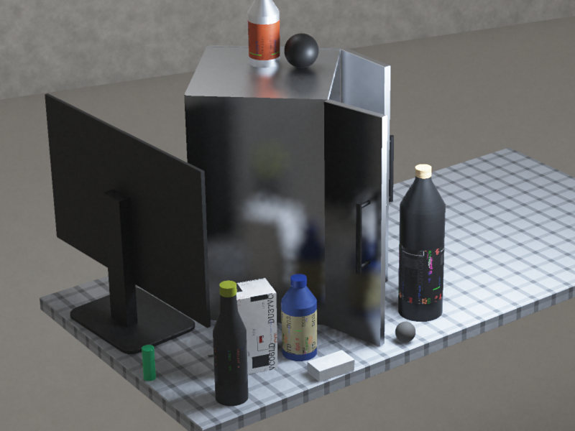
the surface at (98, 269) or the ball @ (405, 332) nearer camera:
The ball @ (405, 332).
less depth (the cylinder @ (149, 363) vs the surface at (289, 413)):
The cylinder @ (149, 363).
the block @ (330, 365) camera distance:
10.0 feet.
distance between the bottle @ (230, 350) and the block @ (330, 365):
0.7 feet.
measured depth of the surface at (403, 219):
10.4 feet.
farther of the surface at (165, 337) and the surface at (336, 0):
The surface at (336, 0).
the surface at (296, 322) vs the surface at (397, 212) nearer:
The surface at (296, 322).
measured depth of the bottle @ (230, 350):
9.5 feet.
